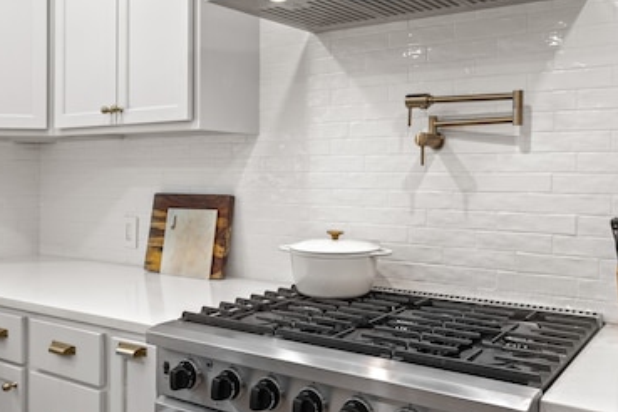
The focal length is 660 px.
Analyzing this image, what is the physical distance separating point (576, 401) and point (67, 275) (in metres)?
2.07

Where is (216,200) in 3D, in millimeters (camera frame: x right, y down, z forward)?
(-358, -25, 2615)

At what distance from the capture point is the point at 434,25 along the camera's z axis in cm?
207

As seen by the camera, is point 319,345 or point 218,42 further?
point 218,42

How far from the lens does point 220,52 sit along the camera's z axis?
2.34 meters

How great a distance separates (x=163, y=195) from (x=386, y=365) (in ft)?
5.35

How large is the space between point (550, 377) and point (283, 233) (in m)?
1.33

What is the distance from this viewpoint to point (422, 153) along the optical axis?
2.08 meters

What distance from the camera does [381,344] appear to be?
1.53 m

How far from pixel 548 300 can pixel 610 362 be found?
46 cm

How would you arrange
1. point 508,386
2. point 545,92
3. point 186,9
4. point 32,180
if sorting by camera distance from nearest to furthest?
point 508,386, point 545,92, point 186,9, point 32,180

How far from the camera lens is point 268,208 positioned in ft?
8.22

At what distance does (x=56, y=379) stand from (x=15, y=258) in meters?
1.31

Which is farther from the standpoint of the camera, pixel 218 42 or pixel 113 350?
pixel 218 42

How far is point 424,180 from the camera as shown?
211 centimetres

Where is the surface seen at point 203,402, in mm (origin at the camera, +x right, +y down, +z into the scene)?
(-262, 493, 1702)

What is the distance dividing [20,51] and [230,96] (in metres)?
0.96

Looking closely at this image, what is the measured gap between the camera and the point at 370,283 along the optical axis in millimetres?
2051

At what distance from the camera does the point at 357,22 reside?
218cm

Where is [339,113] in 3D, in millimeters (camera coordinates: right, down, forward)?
(108, -328, 2310)

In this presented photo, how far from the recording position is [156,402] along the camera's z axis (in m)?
1.81

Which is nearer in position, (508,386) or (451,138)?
(508,386)

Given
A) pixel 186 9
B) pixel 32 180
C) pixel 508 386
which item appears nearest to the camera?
pixel 508 386
